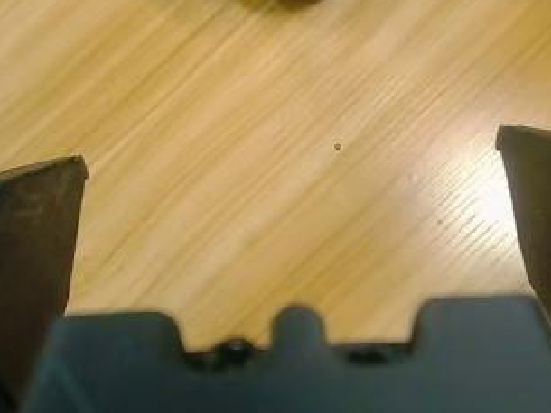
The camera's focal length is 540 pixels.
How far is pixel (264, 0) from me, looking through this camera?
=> roughly 315 millimetres
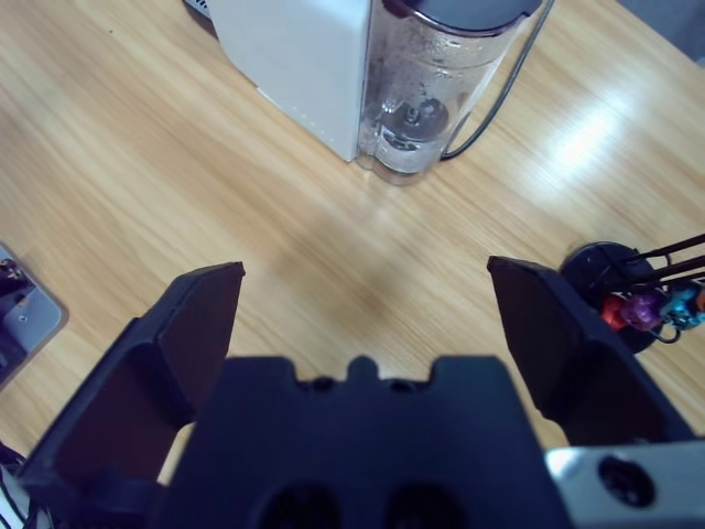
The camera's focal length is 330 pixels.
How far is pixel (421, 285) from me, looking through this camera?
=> roughly 311 millimetres
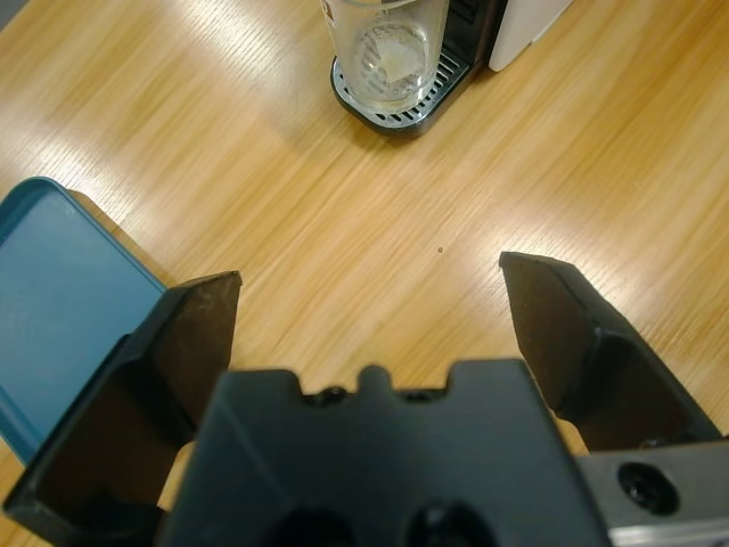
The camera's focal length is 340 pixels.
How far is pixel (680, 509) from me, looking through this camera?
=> roughly 42 millimetres
